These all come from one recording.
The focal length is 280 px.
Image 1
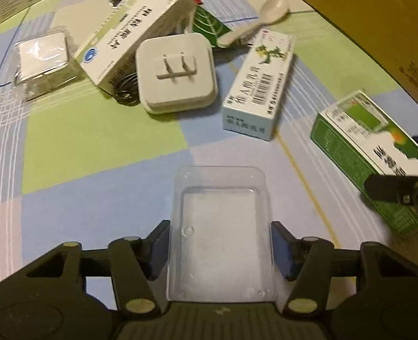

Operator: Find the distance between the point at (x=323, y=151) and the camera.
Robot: The camera sees the point at (x=323, y=151) at a depth of 20.8cm.
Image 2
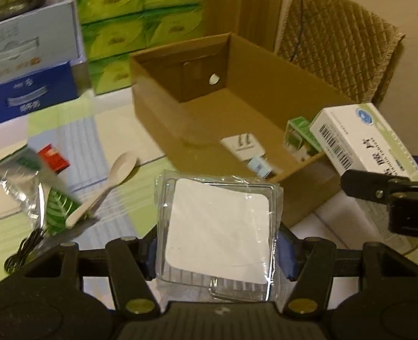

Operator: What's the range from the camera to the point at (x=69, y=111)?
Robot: The camera is separated from the point at (x=69, y=111) by 51.9cm.
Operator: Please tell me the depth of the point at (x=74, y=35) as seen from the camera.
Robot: Measured from the camera, the point at (x=74, y=35) is 46.1cm away.
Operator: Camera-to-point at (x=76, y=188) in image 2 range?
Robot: The range from the camera to the point at (x=76, y=188) in image 2 is 38.8cm.
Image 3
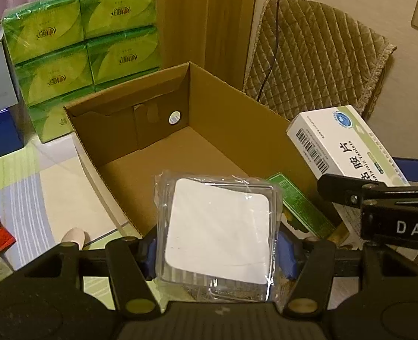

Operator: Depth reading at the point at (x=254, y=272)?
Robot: The distance between the lens and the point at (x=254, y=272) is 12.3cm.
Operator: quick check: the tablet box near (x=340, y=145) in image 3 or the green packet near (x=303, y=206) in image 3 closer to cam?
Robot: Between the tablet box near (x=340, y=145) in image 3 and the green packet near (x=303, y=206) in image 3, the lens is nearest to the tablet box.
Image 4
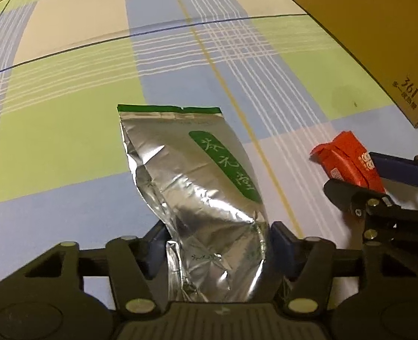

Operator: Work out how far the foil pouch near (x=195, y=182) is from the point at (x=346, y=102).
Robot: The real-world distance between the foil pouch near (x=195, y=182) and the point at (x=346, y=102) is approximately 18.9cm.
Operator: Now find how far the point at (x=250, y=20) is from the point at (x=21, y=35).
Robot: Taking depth into account, the point at (x=21, y=35) and the point at (x=250, y=20) are 30.1cm apart.
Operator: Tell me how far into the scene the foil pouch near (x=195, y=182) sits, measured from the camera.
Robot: The estimated depth of the foil pouch near (x=195, y=182) from the camera is 13.7cm.
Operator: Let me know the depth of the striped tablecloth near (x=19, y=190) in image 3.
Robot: The distance from the camera to the striped tablecloth near (x=19, y=190) in image 3 is 38.4cm.
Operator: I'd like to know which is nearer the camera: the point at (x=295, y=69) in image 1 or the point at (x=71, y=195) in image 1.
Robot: Between the point at (x=295, y=69) in image 1 and the point at (x=71, y=195) in image 1, the one closer to the camera is the point at (x=71, y=195) in image 1.
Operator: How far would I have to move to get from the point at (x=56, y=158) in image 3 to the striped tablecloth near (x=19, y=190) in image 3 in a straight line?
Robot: The striped tablecloth near (x=19, y=190) in image 3 lies at a distance from the point at (x=56, y=158) in image 3 of about 8.9cm.
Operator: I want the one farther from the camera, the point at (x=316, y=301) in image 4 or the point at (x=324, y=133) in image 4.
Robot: Between the point at (x=316, y=301) in image 4 and the point at (x=324, y=133) in image 4, the more distant from the lens is the point at (x=324, y=133) in image 4.
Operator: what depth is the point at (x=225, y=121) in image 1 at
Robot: The range from the camera to the point at (x=225, y=121) in image 1 is 21.3cm.
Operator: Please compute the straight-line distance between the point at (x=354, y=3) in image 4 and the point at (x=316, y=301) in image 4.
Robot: The distance separating the point at (x=354, y=3) in image 4 and the point at (x=316, y=301) in image 4 is roughly 31.3cm.
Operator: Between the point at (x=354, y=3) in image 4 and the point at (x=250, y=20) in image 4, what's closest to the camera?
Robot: Between the point at (x=354, y=3) in image 4 and the point at (x=250, y=20) in image 4, the one that comes first in depth is the point at (x=354, y=3) in image 4.
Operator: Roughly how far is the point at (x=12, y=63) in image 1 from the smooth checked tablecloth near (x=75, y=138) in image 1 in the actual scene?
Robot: A string stretched from the point at (x=12, y=63) in image 1 to the smooth checked tablecloth near (x=75, y=138) in image 1 would measure 20.3cm.
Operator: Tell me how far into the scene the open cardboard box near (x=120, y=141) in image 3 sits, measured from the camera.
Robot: Along the camera's viewing axis, the open cardboard box near (x=120, y=141) in image 3 is 42.5cm out.
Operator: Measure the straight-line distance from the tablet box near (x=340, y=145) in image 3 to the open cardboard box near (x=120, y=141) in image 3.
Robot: Measured in 3D, the distance from the tablet box near (x=340, y=145) in image 3 to the open cardboard box near (x=120, y=141) in image 3 is 33.7cm.
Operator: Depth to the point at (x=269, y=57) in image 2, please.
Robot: From the lens, the point at (x=269, y=57) in image 2 is about 44.4cm away.
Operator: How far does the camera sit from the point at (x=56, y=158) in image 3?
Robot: The point at (x=56, y=158) in image 3 lies at roughly 43.8cm from the camera.
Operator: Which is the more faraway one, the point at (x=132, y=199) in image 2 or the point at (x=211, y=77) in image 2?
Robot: Of the point at (x=132, y=199) in image 2 and the point at (x=211, y=77) in image 2, the more distant from the viewpoint is the point at (x=211, y=77) in image 2.
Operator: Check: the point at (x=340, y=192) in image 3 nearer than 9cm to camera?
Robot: no
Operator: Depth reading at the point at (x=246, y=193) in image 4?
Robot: The z-distance from the camera to the point at (x=246, y=193) in image 4 is 13.8cm.
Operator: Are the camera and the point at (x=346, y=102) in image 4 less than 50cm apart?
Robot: yes
